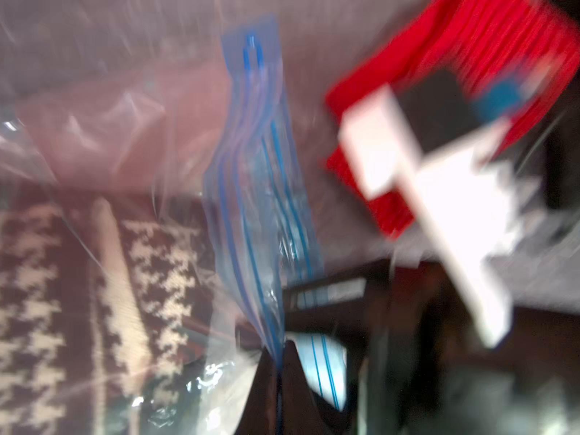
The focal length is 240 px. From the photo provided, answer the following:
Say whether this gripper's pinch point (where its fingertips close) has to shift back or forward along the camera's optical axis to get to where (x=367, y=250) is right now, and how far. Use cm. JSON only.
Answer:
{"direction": "forward", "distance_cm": 12.6}

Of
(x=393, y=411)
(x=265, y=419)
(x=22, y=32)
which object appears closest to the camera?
(x=265, y=419)

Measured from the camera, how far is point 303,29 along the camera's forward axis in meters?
0.224

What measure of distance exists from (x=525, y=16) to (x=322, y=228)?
0.818 feet

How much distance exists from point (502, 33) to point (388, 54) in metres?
0.098

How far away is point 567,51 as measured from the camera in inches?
8.59

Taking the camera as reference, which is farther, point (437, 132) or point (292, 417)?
point (437, 132)

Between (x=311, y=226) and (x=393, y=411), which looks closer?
(x=393, y=411)

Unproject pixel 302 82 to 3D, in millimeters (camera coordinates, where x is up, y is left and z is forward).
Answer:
(116, -11, 221)

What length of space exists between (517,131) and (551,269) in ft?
0.432

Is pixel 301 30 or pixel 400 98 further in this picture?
pixel 301 30

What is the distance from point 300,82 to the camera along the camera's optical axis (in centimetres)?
22.1

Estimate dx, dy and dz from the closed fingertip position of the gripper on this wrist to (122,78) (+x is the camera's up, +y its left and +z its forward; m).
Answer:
(0.160, 0.139, 0.104)

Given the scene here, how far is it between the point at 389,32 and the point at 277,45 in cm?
11.0

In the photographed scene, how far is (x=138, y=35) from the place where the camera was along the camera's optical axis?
8.02 inches

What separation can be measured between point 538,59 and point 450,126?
0.221 meters

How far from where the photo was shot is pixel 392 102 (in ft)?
0.327

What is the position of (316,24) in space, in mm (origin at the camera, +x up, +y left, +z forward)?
(169, -24, 226)

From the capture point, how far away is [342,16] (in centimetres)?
23.0

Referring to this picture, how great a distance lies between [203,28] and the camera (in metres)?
0.212

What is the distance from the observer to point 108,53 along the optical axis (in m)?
0.200

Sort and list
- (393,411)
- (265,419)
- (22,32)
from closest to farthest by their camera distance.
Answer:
(265,419), (393,411), (22,32)

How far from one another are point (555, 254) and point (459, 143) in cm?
25.7

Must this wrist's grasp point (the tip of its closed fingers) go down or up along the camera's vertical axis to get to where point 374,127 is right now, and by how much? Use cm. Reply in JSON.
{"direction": "up", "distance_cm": 8.4}

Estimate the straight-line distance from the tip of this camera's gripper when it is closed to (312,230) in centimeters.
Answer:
12.9

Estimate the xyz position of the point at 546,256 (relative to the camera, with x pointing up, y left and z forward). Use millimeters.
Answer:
(-36, -249, 247)

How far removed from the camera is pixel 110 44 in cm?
20.0
